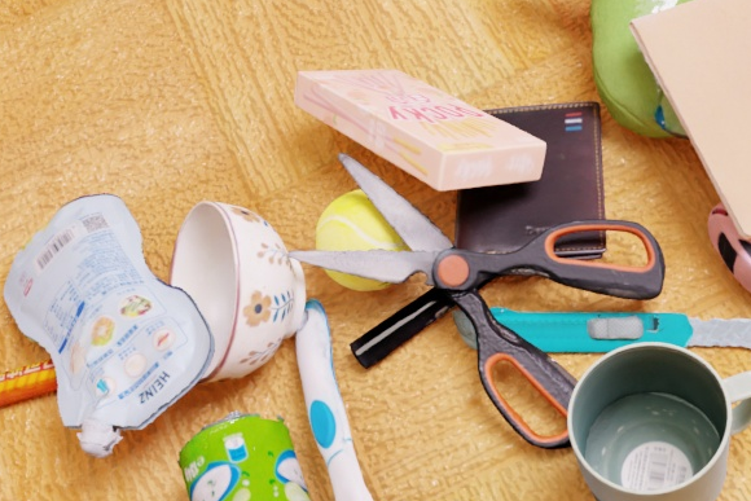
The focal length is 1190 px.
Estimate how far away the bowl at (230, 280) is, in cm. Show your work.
Opposite edges: (238, 206), (238, 378)
Actual size parallel to the image plane ≈ 10.9 cm
Size in the image = 378 - 206 = 172 px
Distance from the camera = focal length * actual size / size in the image = 1190 * 10.9 / 172 = 75.4 cm
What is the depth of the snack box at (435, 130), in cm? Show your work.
Opposite edges: (300, 71), (530, 182)
Actual size parallel to the image plane ≈ 16.3 cm
Size in the image = sqrt((530 - 300)^2 + (182 - 71)^2) = 255 px
Distance from the camera = focal length * actual size / size in the image = 1190 * 16.3 / 255 = 76.1 cm
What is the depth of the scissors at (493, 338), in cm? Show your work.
Opposite edges: (343, 154), (643, 299)
Actual size parallel to the image plane ≈ 20.2 cm
Size in the image = sqrt((643 - 343)^2 + (299 - 154)^2) = 333 px
Distance from the camera = focal length * actual size / size in the image = 1190 * 20.2 / 333 = 72.2 cm
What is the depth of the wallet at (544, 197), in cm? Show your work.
Opposite edges: (585, 101), (585, 258)
Actual size parallel to the image plane ≈ 10.1 cm
Size in the image = 258 - 101 = 157 px
Distance from the camera = focal length * actual size / size in the image = 1190 * 10.1 / 157 = 76.6 cm
